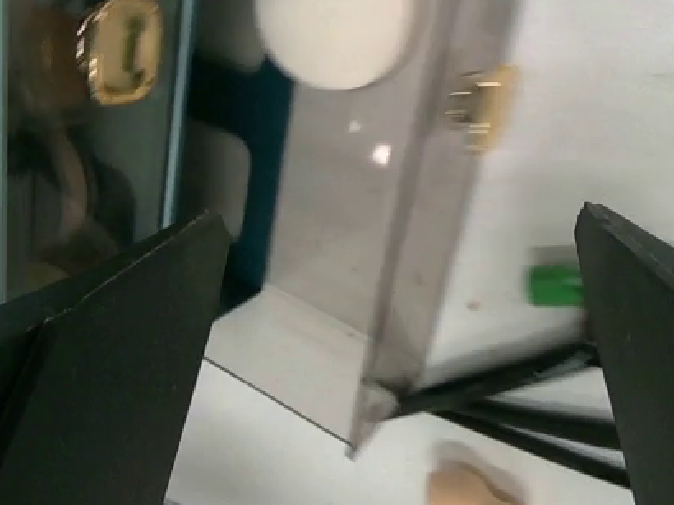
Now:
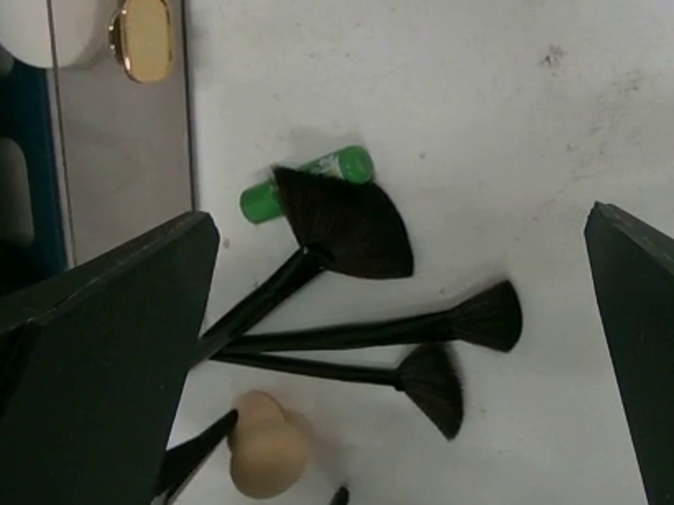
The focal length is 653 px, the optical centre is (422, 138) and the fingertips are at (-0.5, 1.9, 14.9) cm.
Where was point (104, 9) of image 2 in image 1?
[405, 41]
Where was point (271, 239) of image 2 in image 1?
[537, 317]
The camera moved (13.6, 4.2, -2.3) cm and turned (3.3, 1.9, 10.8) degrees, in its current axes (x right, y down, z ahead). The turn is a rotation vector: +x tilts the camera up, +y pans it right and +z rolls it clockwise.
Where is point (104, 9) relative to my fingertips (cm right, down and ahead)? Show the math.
Same point in image 1: (405, 41)
Lens distortion: small
Corrected for the turn = (405, 41) rotated by (-3.3, -1.9, -10.8) degrees = (369, 86)
Parallax in x = 369 − 104 = 265 px
Pixels from centre = 369 − 422 = -53 px
Depth = (focal length × move right − pixels from centre × move ahead) / parallax = (653 × 13.6 − (-53) × (-2.3)) / 265 = (8880.8 − 121.9) / 265 = 8758.9 / 265 = 33.1 cm
Right of the camera ≈ -16.3 cm
Down from the camera ≈ -6.6 cm
Offset = (right, down, depth) − fingertips = (-16.3, -6.6, 33.1) − (-0.5, 1.9, 14.9) = (-15.8, -8.5, 18.2) cm
Would the fingertips close on that exact spot? no
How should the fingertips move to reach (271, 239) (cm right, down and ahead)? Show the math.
Same point in image 1: (537, 317)
Lens distortion: small
Corrected for the turn = (537, 317) rotated by (-3.3, -1.9, -10.8) degrees = (552, 334)
Parallax in x = 552 − 271 = 281 px
Pixels from centre = 552 − 422 = 130 px
Depth = (focal length × move right − pixels from centre × move ahead) / parallax = (653 × 13.6 − 130 × (-2.3)) / 281 = (8880.8 − (-299)) / 281 = 9179.8 / 281 = 32.7 cm
Right of the camera = (x − centre x) × depth / focal length = (271 − 422) × 32.7 / 653 = -7.6 cm
Down from the camera = (y − centre y) × depth / focal length = (239 − 138) × 32.7 / 653 = 5.1 cm
Offset = (right, down, depth) − fingertips = (-7.6, 5.1, 32.7) − (-0.5, 1.9, 14.9) = (-7.1, 3.2, 17.8) cm
Would the fingertips close on that exact spot? no
